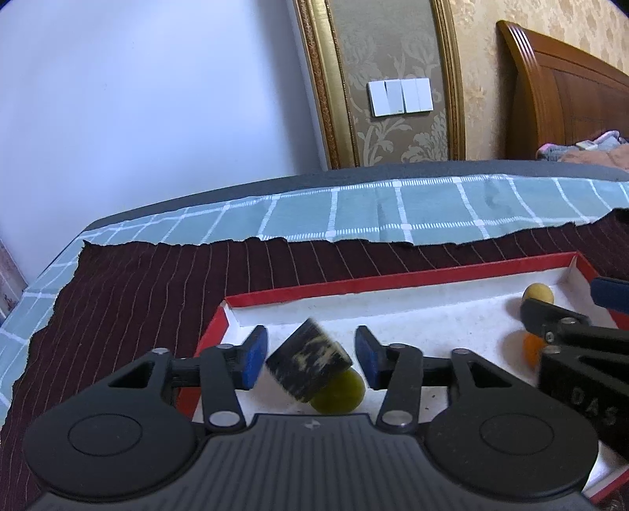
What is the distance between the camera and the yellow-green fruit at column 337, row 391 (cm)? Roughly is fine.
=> About 15 cm
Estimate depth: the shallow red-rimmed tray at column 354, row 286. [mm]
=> About 217 mm
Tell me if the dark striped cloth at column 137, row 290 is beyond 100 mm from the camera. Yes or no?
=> Yes
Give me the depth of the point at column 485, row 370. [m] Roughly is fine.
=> About 0.08 m
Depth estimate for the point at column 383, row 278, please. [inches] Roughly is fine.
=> About 8 in
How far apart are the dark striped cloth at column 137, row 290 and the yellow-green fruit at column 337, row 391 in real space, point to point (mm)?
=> About 287 mm
